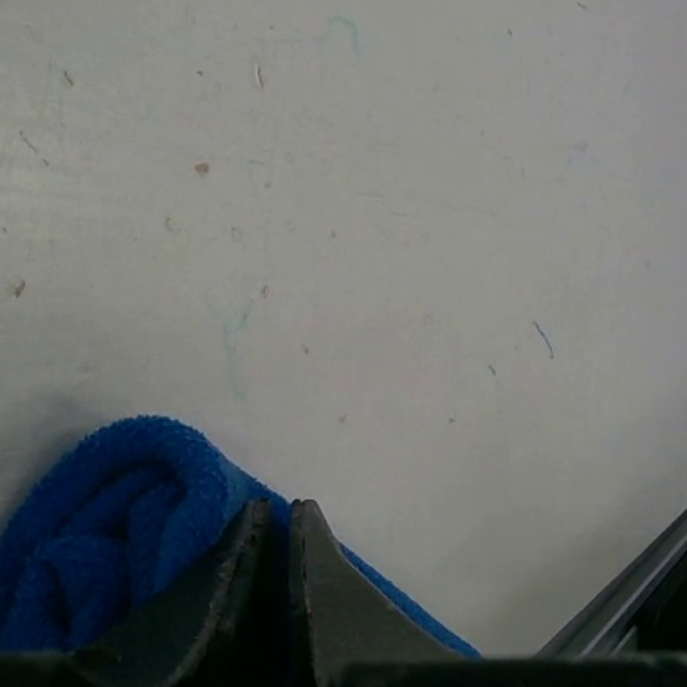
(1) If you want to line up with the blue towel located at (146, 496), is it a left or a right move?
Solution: left
